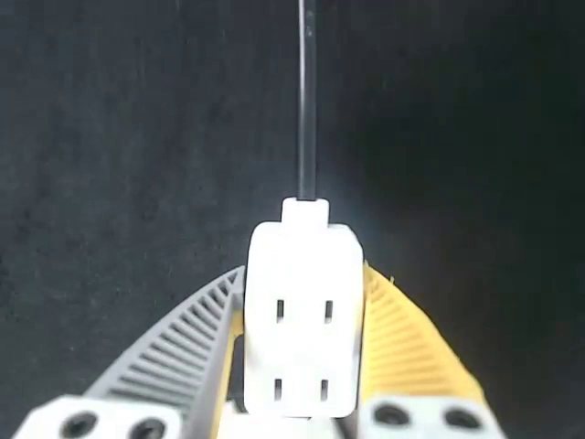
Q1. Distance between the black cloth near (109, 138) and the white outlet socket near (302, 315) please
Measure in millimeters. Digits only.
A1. 126

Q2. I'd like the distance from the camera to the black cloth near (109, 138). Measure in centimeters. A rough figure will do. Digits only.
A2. 19

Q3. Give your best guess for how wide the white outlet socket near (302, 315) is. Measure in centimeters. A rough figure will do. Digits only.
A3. 3

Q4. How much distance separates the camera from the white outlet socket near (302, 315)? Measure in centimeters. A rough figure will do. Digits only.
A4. 12

